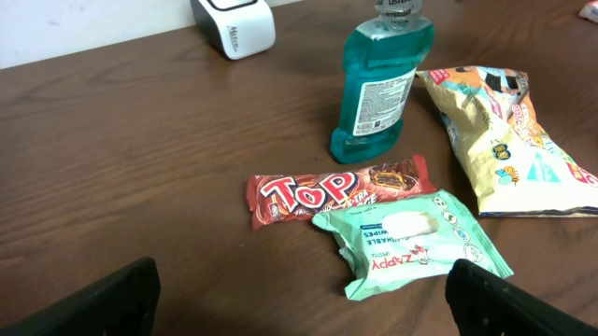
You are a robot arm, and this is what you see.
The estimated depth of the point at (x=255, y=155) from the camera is 13 inches.
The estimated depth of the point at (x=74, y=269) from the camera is 9 inches.
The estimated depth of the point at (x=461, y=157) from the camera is 12 inches.
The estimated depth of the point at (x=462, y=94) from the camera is 12 inches.
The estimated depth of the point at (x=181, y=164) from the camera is 12 inches.
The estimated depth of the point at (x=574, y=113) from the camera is 15 inches.
